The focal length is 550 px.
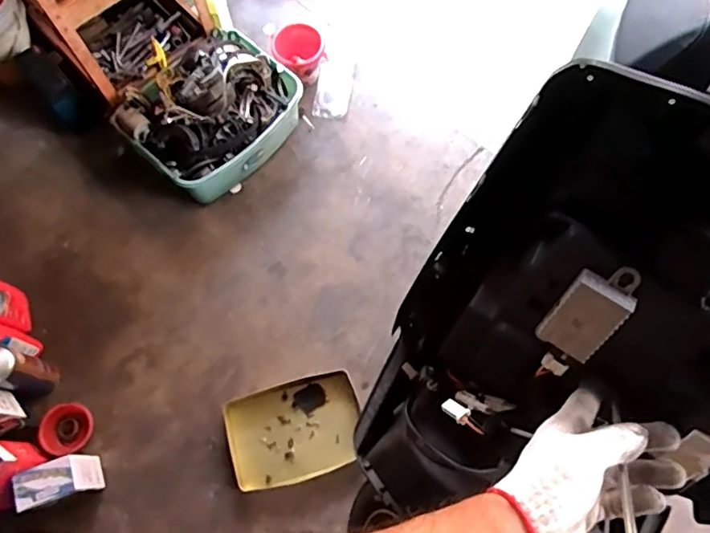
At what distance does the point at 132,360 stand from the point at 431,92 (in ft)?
4.057

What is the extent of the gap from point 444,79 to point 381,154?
1.366 feet

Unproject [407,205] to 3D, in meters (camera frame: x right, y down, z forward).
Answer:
(0.154, -0.179, 1.593)

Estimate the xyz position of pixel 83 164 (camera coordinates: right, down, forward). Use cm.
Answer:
(-83.0, -31.0, 166.5)

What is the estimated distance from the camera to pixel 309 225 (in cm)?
159.1

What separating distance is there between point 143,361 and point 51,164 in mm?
733

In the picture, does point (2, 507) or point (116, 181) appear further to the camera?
point (116, 181)

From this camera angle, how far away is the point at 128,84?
1.562 metres

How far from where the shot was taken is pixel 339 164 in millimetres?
1668

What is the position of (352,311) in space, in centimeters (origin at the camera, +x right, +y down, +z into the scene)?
(-0.8, 12.1, 145.6)

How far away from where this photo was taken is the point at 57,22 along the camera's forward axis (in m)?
1.233

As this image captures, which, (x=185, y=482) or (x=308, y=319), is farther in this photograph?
(x=308, y=319)

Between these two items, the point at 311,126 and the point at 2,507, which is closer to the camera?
the point at 2,507

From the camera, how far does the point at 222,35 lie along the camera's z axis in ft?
5.191

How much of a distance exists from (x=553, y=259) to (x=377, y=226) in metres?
1.138

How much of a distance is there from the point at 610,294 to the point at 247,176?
1.328 meters

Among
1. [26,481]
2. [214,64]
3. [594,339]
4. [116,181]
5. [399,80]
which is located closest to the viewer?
[594,339]

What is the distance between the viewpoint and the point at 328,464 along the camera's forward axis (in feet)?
4.379

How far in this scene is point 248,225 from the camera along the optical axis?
158.0 cm

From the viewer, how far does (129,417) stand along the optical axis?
1.403m

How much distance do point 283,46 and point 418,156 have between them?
0.513 metres

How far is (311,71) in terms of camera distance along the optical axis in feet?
5.390

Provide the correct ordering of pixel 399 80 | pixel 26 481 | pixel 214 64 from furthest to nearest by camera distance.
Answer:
pixel 399 80
pixel 214 64
pixel 26 481
